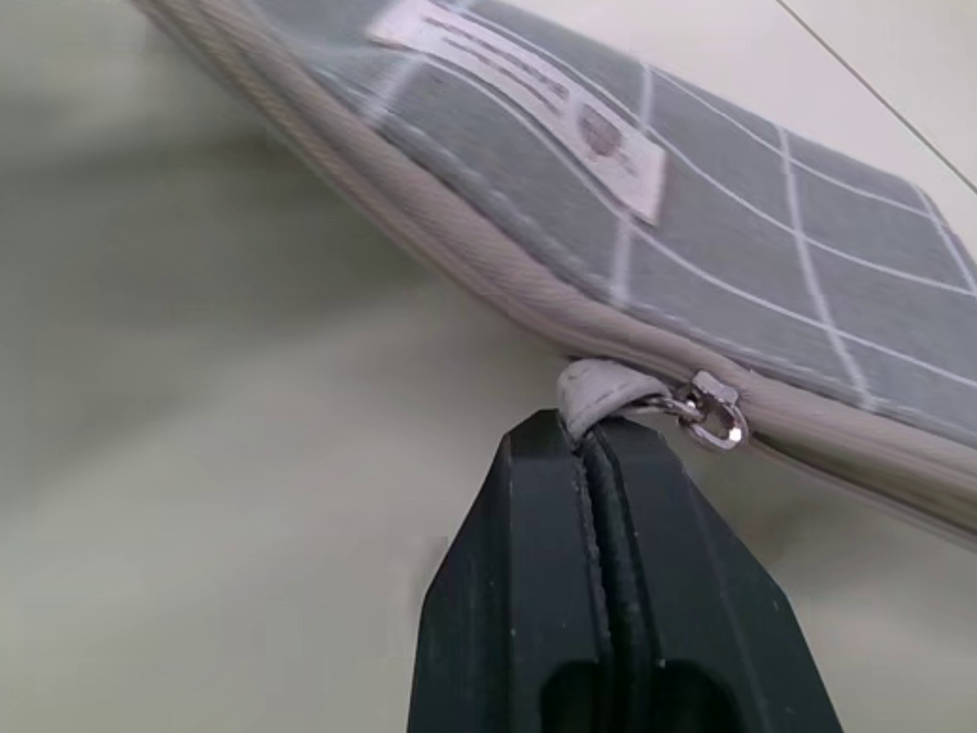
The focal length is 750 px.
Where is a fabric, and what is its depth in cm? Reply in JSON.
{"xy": [792, 257], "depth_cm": 14.1}
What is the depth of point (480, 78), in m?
0.120
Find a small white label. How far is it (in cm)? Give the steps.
Location: (611, 148)
Edges: (393, 6), (662, 185)
Span in the image = sqrt((662 - 393)^2 + (185 - 6)^2) = 323 px
Actual span: about 5.5 cm
Distance from the camera = focal length * actual span / span in the image = 750 * 5.5 / 323 = 12.8 cm
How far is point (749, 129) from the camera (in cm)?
17.7
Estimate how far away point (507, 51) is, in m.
0.131
